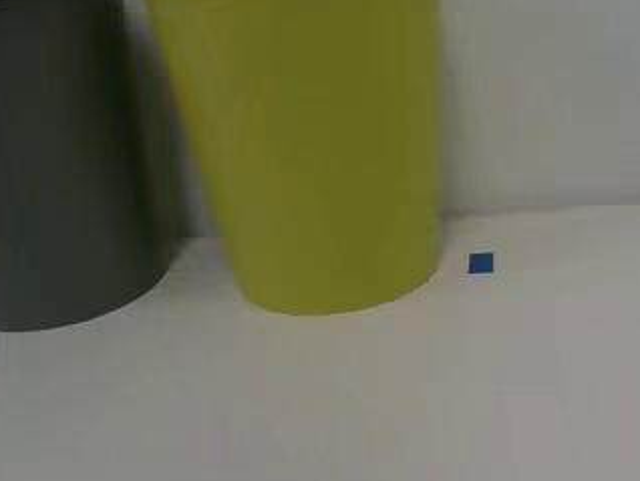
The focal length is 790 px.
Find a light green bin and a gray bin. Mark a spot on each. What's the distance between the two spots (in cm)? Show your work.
Light green bin: pixel (314, 123), depth ≈ 48.1 cm
Gray bin: pixel (37, 155), depth ≈ 51.8 cm
Difference in the image plane ≈ 18.7 cm
Depth difference = 51.8 − 48.1 = 3.7 cm
Straight-line distance = √(difference in the image plane² + depth difference²) = √(18.7² + 3.7²) = 19.1 cm
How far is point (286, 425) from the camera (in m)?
0.441
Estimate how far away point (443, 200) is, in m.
0.700
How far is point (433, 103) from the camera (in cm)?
53.4
